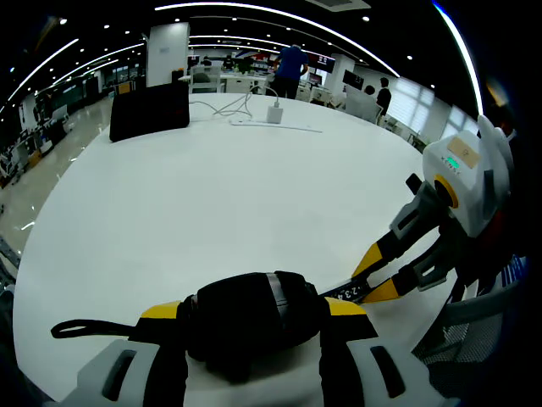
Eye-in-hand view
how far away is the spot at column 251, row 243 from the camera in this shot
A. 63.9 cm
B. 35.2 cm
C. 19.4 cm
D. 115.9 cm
C
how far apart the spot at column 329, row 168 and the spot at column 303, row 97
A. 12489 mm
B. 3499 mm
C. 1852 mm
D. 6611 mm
B
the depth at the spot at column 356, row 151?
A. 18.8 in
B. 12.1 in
A
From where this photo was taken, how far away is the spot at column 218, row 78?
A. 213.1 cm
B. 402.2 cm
A
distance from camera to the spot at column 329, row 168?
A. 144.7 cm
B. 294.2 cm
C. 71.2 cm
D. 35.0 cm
D
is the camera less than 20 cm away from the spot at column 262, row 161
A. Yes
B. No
B
